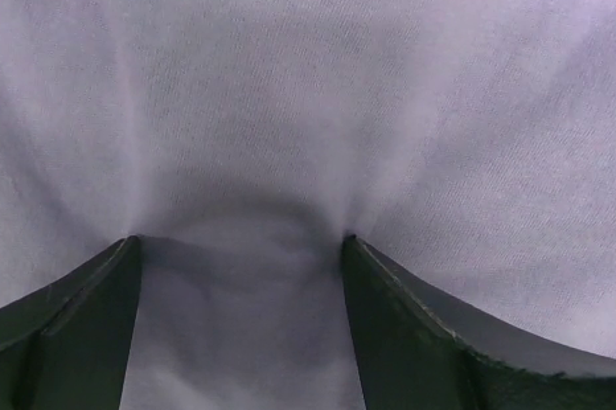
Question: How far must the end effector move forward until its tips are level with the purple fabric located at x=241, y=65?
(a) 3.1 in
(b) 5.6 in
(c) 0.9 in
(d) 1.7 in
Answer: c

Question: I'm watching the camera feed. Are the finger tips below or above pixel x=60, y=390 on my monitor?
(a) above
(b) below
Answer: a

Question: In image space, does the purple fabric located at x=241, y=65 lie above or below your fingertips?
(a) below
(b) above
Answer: b

